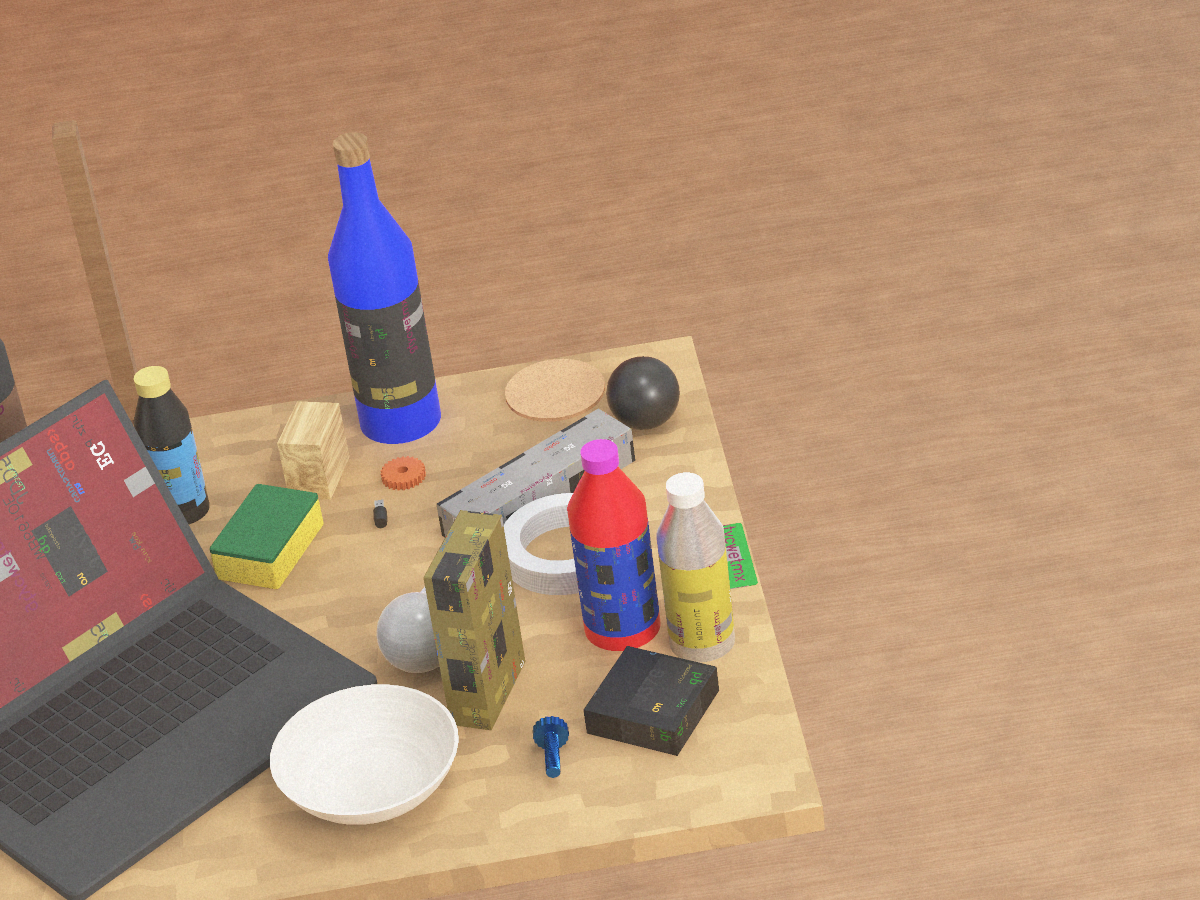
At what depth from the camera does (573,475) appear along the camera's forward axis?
2.655m

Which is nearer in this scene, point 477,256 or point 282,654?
point 282,654

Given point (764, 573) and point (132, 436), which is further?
point (764, 573)

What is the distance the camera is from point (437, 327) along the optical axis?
13.770 ft

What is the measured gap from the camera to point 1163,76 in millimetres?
4524

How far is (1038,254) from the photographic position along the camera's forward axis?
418.2 cm

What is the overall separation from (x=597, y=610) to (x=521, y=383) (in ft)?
1.286

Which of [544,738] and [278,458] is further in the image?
[278,458]

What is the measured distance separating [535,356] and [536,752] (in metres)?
1.746

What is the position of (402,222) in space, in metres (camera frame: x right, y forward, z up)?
(-0.290, 4.425, 0.334)

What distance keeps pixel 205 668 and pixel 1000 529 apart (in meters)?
1.454

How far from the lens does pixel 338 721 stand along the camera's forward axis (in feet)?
7.968

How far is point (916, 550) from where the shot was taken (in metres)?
3.698

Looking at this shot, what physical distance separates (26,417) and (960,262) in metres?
1.306

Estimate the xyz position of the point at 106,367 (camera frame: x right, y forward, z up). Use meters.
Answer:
(-0.689, 4.206, 0.115)

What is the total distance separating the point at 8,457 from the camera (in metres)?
2.517

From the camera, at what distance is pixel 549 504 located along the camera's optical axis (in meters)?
2.626
